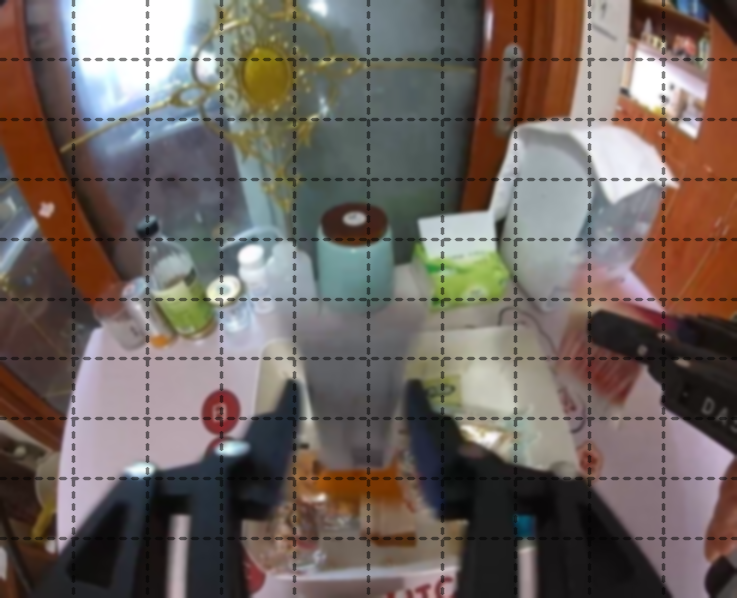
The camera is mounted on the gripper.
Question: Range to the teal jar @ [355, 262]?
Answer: 39.8 centimetres

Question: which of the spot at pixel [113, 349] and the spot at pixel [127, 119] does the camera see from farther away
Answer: The spot at pixel [113, 349]

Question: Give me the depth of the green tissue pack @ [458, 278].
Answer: 44.1 centimetres

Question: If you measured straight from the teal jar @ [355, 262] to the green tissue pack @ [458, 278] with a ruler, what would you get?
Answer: 15.0 centimetres

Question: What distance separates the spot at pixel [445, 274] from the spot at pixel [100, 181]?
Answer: 50.6 centimetres

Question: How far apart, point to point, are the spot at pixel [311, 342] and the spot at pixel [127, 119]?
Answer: 39.6 centimetres

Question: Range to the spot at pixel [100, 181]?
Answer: 30.5 centimetres

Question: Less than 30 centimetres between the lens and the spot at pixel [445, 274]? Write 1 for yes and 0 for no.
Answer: 0

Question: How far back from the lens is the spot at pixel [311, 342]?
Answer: 11.6 centimetres

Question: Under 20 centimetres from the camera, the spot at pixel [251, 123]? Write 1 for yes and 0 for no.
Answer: 0

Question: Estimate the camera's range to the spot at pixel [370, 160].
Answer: 43.3 centimetres

